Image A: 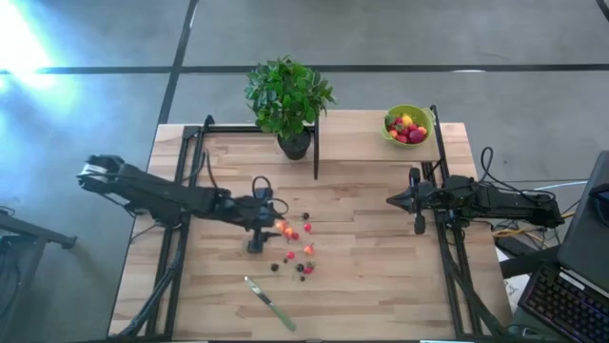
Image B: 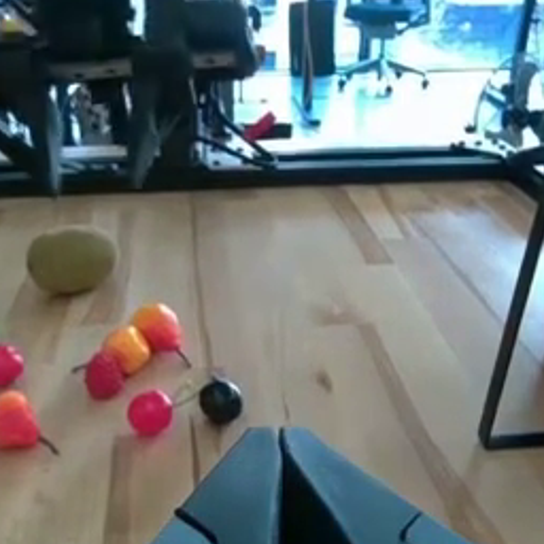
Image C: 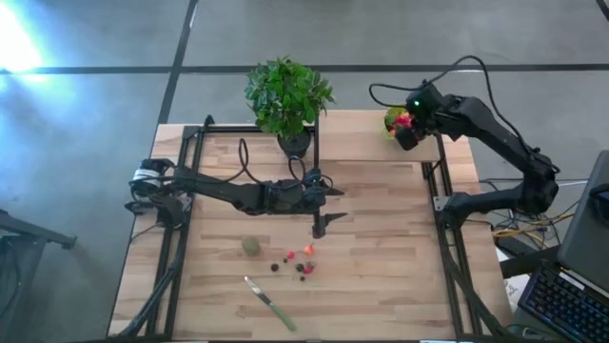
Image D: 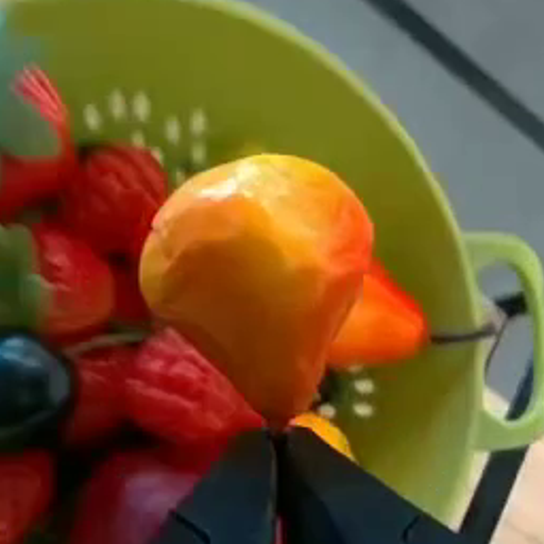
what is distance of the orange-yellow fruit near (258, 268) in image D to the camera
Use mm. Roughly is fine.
~91 mm
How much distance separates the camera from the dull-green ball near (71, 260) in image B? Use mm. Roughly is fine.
~519 mm
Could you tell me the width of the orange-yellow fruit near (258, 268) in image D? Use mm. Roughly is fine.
~29 mm
